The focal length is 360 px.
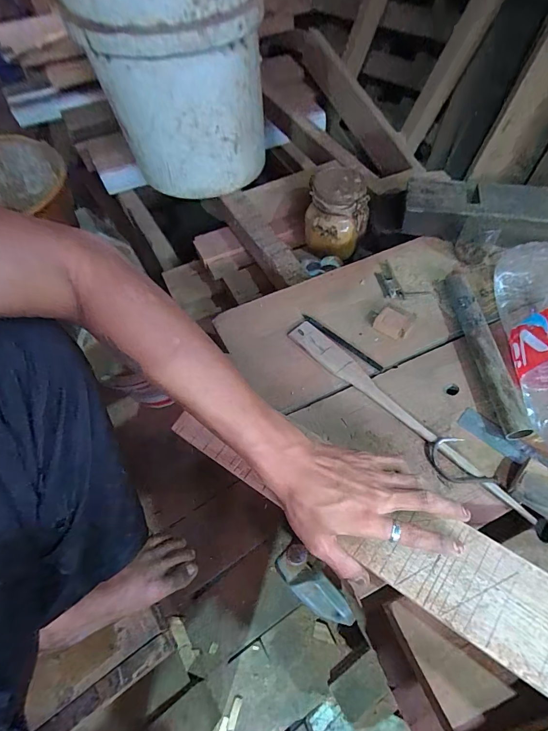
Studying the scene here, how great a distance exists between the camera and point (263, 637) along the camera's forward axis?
2.811 feet

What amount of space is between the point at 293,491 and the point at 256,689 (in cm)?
83.1

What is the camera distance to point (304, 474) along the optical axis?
314 mm

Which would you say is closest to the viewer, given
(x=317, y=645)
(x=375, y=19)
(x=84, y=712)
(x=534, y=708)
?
(x=534, y=708)

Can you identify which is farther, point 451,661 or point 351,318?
point 351,318

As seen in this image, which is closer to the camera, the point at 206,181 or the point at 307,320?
the point at 307,320

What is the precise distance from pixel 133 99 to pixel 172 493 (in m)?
0.954

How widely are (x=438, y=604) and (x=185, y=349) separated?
30.7 centimetres

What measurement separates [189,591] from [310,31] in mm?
1745

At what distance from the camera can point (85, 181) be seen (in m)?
1.437

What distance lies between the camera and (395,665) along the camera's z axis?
14.48 inches

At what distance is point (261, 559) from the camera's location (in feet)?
3.147

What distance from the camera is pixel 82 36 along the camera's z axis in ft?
2.010

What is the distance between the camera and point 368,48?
1071mm

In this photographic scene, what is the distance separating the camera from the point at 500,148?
78.3 cm

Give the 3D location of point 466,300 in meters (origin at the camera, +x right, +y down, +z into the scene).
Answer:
(0.271, -0.087, 0.480)

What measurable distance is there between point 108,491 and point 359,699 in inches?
25.49

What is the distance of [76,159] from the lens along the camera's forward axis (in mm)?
1408

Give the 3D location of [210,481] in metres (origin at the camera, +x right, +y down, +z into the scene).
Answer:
(-0.192, 0.371, 1.122)

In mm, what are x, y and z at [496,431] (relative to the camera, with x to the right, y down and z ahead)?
(271, 82, 399)

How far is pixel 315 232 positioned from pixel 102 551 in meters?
0.609

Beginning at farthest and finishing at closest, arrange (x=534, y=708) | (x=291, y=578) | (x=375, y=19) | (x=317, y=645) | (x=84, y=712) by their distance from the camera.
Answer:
(x=375, y=19), (x=317, y=645), (x=291, y=578), (x=84, y=712), (x=534, y=708)

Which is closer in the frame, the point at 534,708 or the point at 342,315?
the point at 534,708
